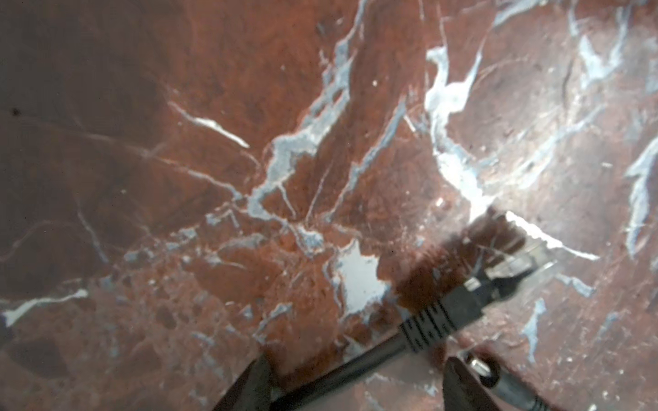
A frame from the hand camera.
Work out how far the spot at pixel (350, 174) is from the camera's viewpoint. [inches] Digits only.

3.2

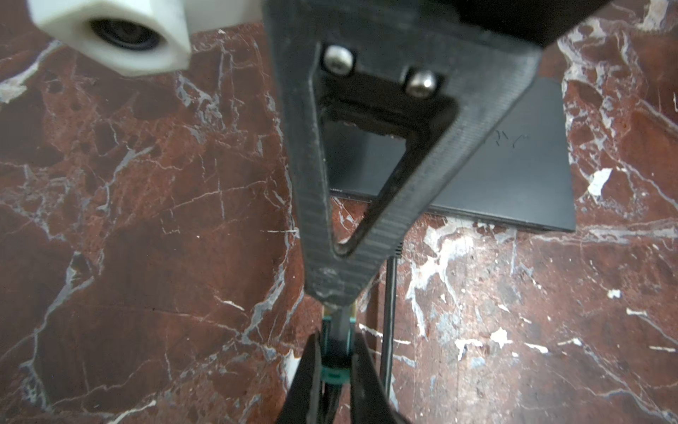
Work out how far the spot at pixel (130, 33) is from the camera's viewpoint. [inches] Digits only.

3.2

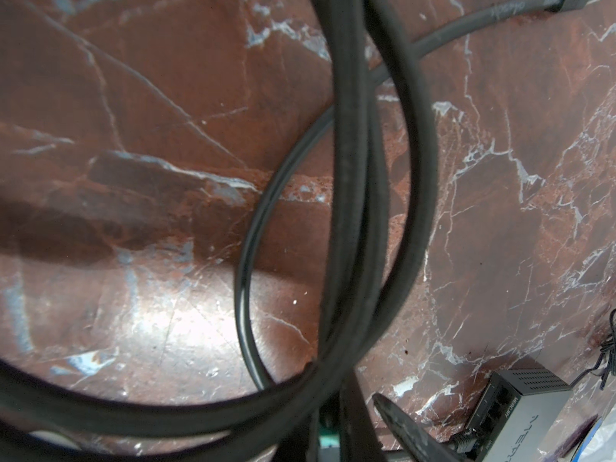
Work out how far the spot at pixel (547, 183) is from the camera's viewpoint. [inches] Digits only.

6.2

